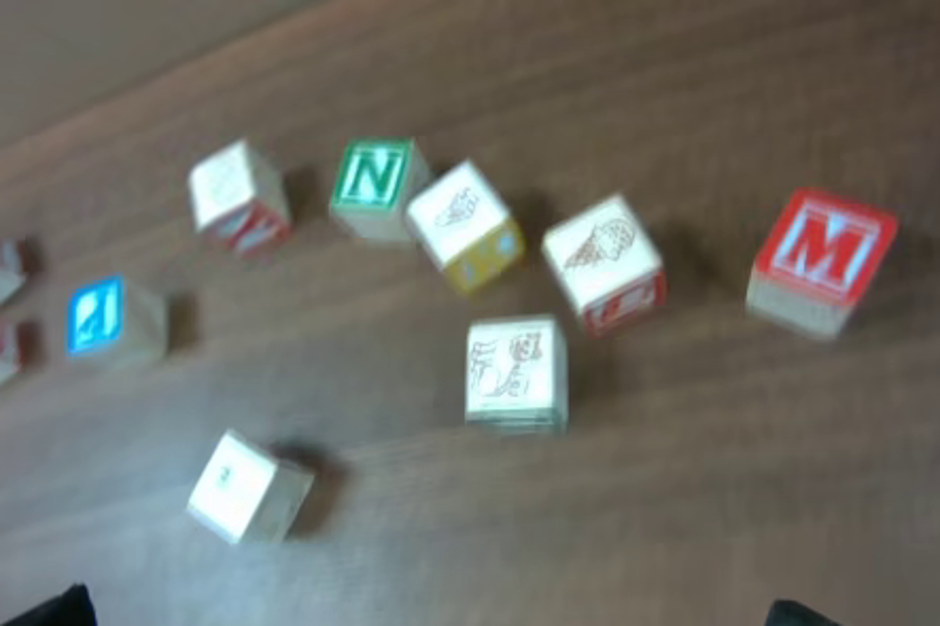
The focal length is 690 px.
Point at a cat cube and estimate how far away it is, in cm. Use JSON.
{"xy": [605, 262], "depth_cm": 22.9}
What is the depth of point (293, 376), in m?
0.297
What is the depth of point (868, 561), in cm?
20.7
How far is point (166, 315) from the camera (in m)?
0.331
